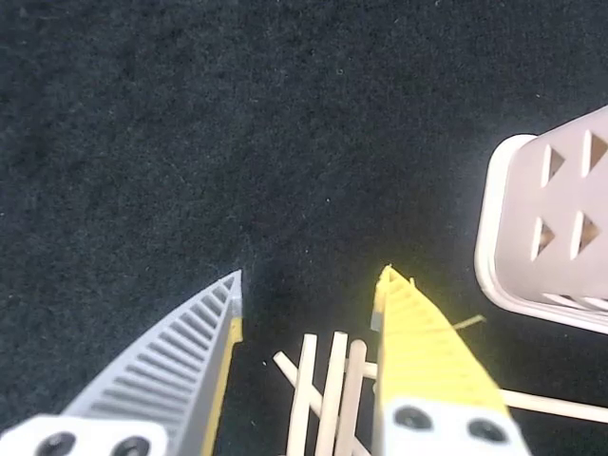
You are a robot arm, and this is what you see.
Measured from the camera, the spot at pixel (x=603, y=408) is 17.3 centimetres away.
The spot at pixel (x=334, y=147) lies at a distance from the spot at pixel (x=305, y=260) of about 4.5 centimetres.
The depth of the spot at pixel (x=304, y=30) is 17.0 centimetres.
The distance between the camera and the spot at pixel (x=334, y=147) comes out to 16.5 centimetres.
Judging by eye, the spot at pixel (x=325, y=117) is 16.6 centimetres from the camera.
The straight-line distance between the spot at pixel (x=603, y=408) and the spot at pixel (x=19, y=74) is 25.3 centimetres.
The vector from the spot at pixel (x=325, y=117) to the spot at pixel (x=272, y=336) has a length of 8.4 centimetres.
